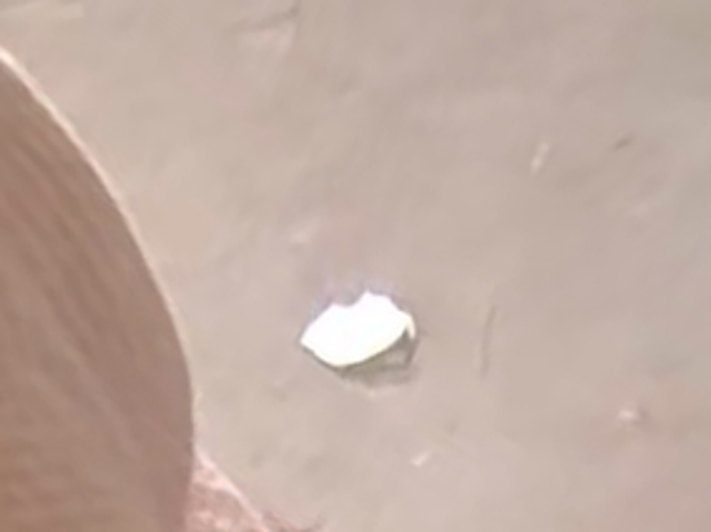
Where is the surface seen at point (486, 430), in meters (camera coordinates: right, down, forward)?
(0.111, 0.141, 1.616)

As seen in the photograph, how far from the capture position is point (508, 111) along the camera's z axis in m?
2.06

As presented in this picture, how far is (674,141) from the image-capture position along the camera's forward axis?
1.91 m

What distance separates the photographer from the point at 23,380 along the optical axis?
252mm

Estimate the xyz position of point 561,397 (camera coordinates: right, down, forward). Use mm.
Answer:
(174, 111, 1594)

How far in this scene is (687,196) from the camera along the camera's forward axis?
1.84 meters

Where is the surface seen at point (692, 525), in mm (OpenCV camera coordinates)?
(266, 206, 1472)

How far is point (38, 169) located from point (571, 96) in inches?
70.68

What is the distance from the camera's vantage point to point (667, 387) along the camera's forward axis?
1665 millimetres

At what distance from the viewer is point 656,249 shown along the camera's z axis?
182.3 cm

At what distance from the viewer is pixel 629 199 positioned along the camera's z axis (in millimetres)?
1883

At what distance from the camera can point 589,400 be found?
1.57 m

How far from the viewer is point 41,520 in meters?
0.25
